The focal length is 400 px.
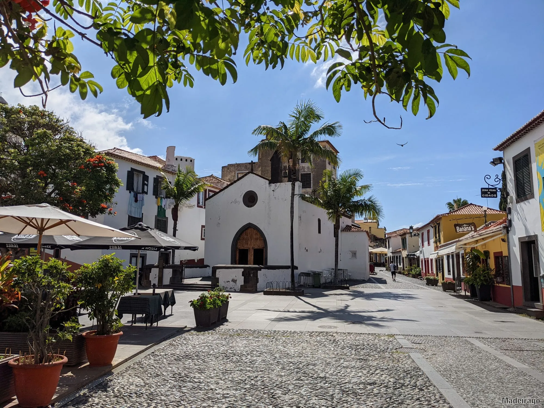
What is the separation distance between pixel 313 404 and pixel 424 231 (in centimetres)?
3775

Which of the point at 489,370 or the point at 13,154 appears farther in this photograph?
the point at 13,154

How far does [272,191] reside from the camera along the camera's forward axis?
86.8ft

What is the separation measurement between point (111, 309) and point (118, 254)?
2227cm

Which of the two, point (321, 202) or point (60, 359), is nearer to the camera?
point (60, 359)

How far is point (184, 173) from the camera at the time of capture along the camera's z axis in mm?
29000

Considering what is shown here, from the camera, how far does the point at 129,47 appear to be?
2.08 metres

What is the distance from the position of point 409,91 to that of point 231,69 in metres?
1.13

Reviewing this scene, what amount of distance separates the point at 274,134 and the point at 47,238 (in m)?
12.1

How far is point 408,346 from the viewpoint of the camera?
841 centimetres

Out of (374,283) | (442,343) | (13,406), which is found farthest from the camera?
(374,283)

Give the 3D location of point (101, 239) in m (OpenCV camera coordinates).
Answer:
(-5.08, 1.06, 11.98)

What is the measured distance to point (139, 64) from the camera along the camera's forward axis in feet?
6.75

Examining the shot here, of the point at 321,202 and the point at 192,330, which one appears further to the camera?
the point at 321,202

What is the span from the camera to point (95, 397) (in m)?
5.05

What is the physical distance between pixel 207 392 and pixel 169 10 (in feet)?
15.3

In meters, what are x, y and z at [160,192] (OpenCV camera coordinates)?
(-9.14, -0.91, 33.16)

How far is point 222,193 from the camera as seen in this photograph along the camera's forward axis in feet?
93.0

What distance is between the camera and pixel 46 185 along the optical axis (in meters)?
19.5

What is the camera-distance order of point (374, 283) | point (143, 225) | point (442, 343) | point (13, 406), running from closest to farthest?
1. point (13, 406)
2. point (442, 343)
3. point (143, 225)
4. point (374, 283)

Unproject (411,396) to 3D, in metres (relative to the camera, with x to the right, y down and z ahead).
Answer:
(1.81, 2.49, 5.22)

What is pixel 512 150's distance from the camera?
15.2 meters

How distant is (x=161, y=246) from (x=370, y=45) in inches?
387
